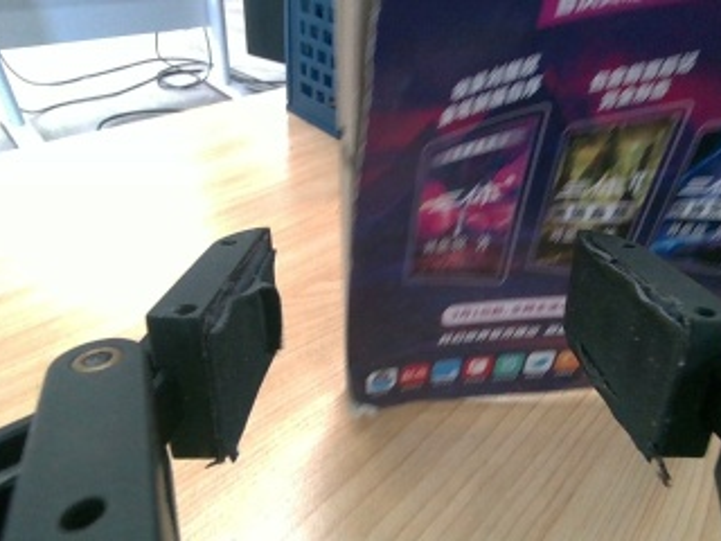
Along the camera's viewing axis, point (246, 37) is 210 cm out.
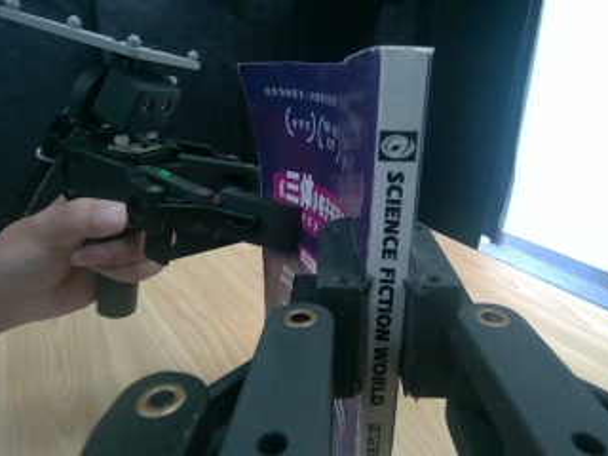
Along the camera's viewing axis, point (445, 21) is 137 cm out.
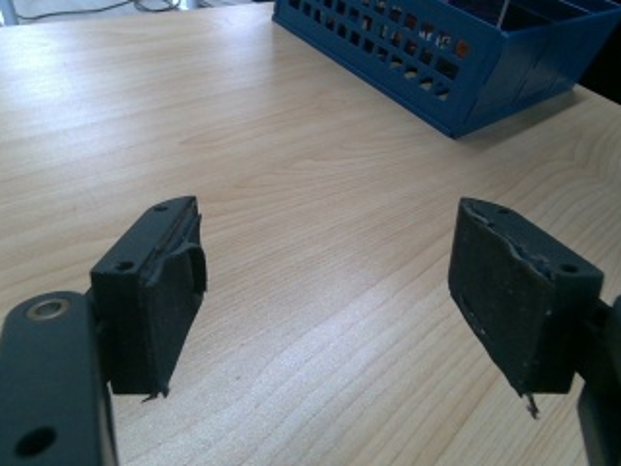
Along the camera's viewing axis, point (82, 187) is 24 cm out.
